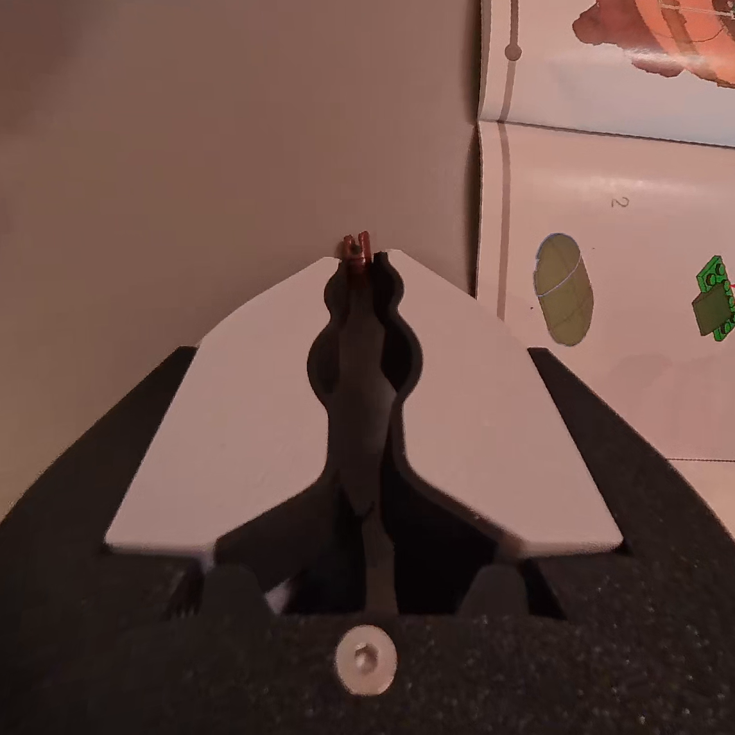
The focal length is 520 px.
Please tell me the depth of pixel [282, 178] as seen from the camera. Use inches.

Around 5.6 inches

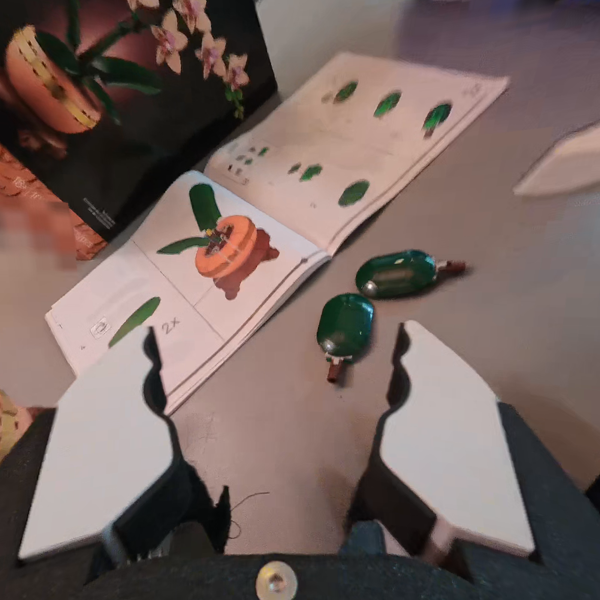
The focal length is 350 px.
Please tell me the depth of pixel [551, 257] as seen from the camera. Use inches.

Around 8.4 inches

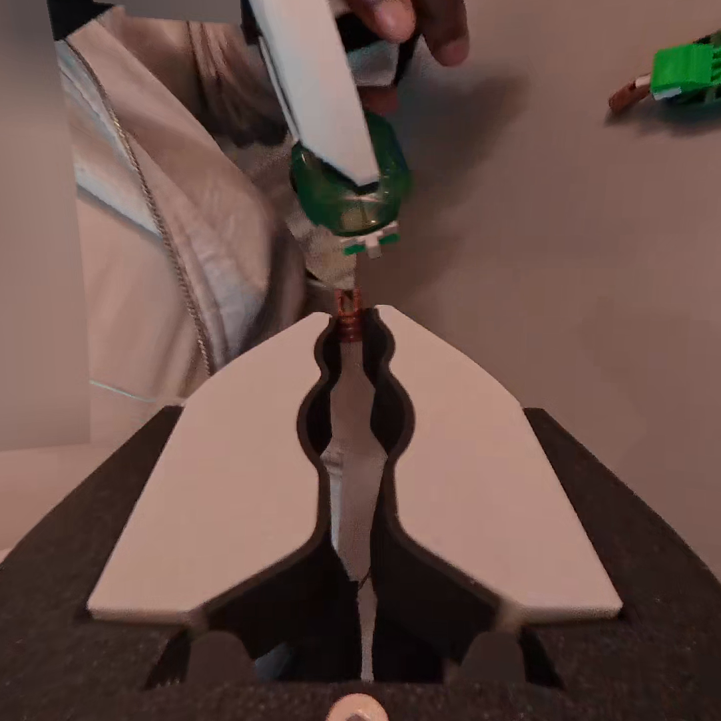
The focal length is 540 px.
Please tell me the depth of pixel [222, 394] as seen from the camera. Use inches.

Around 3.8 inches

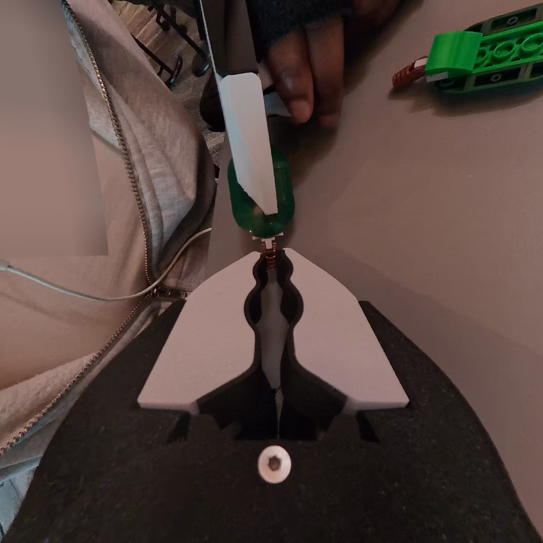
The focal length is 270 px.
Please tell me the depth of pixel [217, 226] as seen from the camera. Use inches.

Around 7.6 inches

